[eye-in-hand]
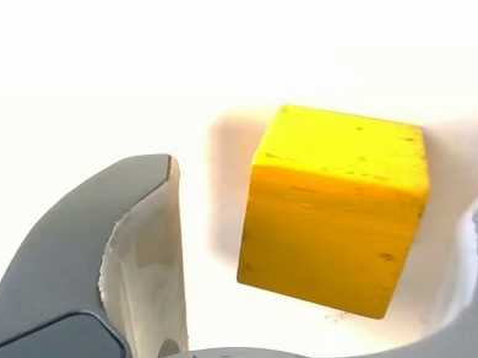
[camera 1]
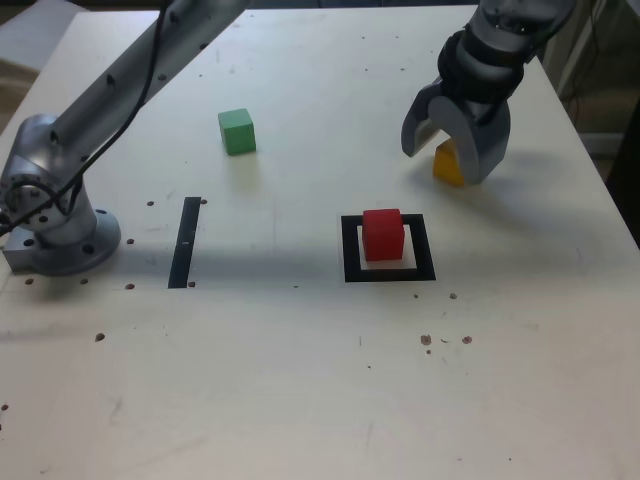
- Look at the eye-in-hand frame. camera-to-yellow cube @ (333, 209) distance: 11.5 cm
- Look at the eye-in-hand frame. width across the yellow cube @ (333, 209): 4.0 cm
